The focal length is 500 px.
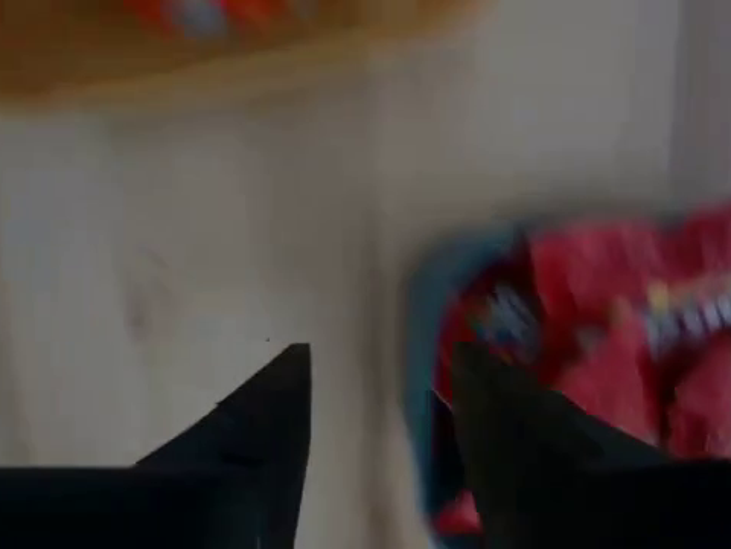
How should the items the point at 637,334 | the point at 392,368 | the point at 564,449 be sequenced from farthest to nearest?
the point at 392,368 → the point at 637,334 → the point at 564,449

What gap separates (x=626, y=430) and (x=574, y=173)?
0.09 metres

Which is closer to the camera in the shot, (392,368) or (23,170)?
(23,170)

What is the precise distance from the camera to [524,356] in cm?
14.0

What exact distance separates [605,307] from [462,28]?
9.7 cm

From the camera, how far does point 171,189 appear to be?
0.16 m

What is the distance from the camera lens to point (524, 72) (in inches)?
6.69

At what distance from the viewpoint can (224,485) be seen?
47 mm

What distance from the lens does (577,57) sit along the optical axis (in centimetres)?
17.2

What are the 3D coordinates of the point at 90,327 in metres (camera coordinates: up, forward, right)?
(-0.018, 0.165, -0.096)

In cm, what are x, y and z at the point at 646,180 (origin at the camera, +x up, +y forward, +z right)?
(3.4, 18.7, 10.1)

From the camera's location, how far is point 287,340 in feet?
0.58

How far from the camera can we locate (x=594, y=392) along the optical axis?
0.13 m

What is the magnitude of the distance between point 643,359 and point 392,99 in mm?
107

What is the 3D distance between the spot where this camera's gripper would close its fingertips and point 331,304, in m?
0.07

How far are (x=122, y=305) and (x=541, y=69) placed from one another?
16.4 centimetres

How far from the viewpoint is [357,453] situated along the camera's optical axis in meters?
0.19

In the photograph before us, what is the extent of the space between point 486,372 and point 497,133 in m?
0.11

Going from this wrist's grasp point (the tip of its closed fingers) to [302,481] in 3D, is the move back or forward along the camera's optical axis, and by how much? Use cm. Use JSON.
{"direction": "back", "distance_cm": 2.0}

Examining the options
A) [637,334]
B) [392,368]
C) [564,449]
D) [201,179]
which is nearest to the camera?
[564,449]

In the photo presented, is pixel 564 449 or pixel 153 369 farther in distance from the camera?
pixel 153 369

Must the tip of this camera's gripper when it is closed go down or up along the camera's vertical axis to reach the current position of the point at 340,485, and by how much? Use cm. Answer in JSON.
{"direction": "down", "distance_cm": 6.5}

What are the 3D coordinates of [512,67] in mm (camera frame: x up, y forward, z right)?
(69, 169, 48)

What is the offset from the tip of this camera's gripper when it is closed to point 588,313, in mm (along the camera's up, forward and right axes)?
(9, 30, 59)

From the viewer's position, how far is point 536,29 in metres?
0.17
